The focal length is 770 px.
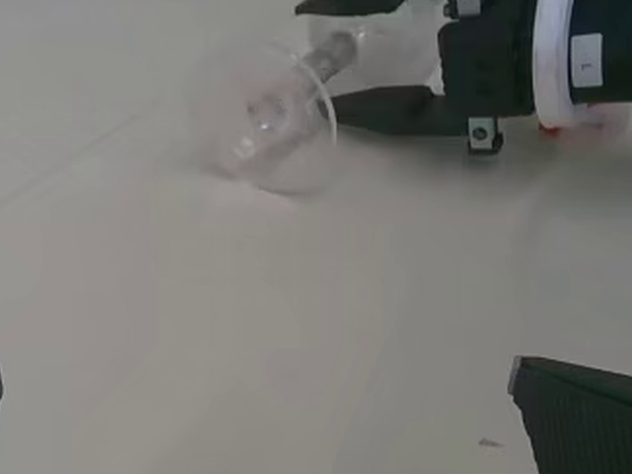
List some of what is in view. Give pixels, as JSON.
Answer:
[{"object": "wine glass", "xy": [265, 119]}]

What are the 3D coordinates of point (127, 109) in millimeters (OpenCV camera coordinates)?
(-102, -69, 418)

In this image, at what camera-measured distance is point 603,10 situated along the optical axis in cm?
30.5

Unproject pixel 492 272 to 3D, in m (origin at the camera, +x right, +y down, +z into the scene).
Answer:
(0.066, 0.015, 0.309)

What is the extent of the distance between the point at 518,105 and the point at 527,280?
0.070m

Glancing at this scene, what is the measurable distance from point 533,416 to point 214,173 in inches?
10.91

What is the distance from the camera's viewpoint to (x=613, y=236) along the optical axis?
1.083 feet

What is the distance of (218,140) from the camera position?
38.2cm

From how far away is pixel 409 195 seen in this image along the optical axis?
0.351 m

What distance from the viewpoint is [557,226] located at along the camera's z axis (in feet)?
1.098

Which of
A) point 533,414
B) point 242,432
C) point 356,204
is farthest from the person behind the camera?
point 356,204

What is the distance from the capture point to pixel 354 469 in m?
0.228

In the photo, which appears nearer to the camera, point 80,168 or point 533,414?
point 533,414

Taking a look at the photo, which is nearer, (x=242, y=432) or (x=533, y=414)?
(x=533, y=414)

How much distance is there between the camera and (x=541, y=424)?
10.1 centimetres

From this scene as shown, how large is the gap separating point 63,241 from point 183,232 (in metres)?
0.051

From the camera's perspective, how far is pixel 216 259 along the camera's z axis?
312 mm

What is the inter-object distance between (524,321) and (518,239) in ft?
0.161
